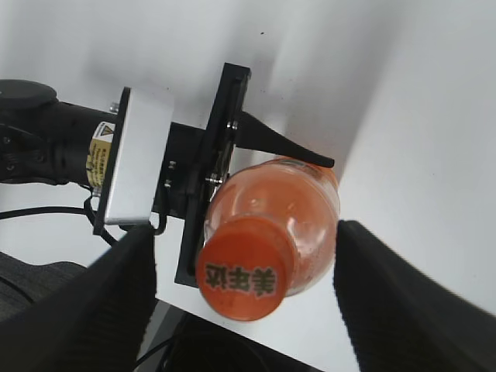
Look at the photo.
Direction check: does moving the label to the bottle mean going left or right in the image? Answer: right
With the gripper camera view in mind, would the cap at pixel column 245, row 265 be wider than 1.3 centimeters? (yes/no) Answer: yes
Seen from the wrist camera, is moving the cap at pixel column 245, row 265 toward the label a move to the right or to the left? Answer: left
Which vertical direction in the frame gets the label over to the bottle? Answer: down
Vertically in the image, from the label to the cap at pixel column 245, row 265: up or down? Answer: down
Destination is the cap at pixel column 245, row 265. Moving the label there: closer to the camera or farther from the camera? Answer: closer
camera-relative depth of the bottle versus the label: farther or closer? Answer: closer
